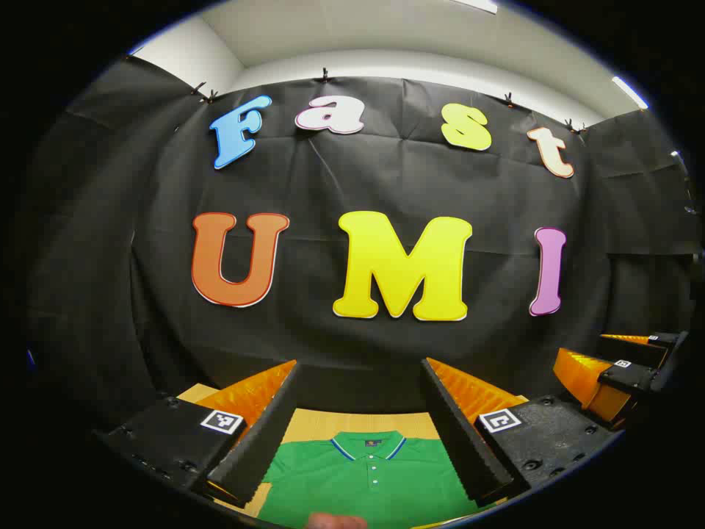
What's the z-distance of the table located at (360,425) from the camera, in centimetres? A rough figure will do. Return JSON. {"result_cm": 48}
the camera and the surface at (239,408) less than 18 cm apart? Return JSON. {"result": true}
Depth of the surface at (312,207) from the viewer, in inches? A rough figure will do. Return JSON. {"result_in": 24}
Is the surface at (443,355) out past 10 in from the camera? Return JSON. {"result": true}
